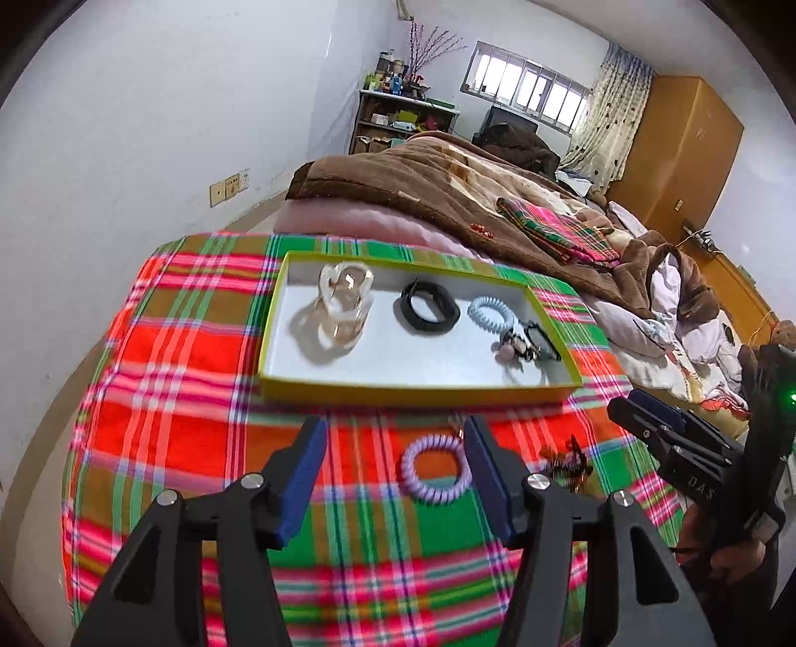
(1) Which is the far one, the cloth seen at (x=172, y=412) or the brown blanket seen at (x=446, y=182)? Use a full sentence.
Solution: Between the cloth seen at (x=172, y=412) and the brown blanket seen at (x=446, y=182), the more distant from the lens is the brown blanket.
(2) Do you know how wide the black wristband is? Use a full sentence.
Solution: The black wristband is approximately 2.3 inches in width.
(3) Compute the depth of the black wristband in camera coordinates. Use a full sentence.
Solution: From where the picture was taken, the black wristband is about 12.2 inches away.
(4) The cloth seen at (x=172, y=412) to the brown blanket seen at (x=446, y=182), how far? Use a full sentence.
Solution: The 3D distance between the cloth seen at (x=172, y=412) and the brown blanket seen at (x=446, y=182) comes to 27.5 inches.
